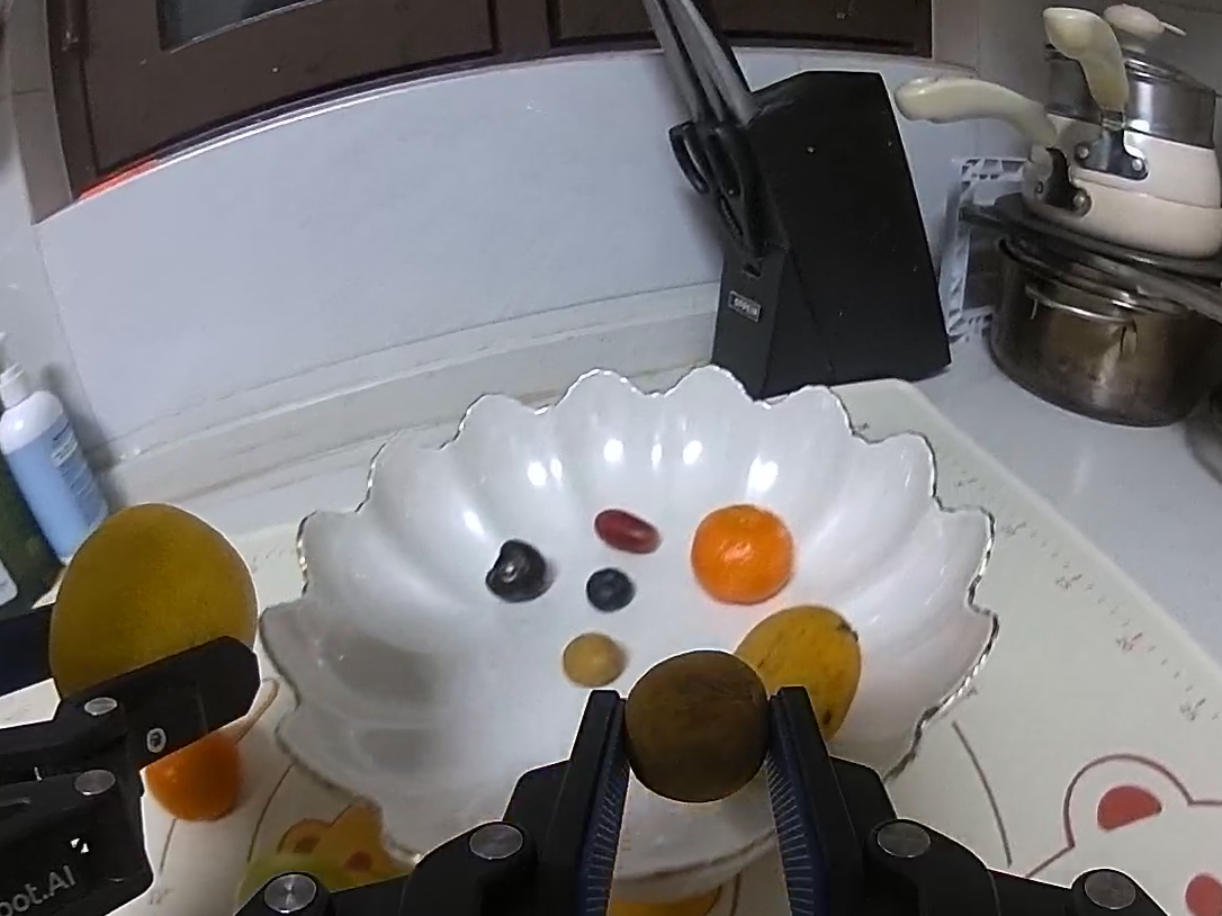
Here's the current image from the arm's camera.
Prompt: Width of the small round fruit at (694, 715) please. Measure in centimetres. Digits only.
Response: 2.3

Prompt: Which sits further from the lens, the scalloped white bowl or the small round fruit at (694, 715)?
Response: scalloped white bowl

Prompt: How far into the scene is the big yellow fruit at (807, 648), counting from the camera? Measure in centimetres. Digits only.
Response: 24.0

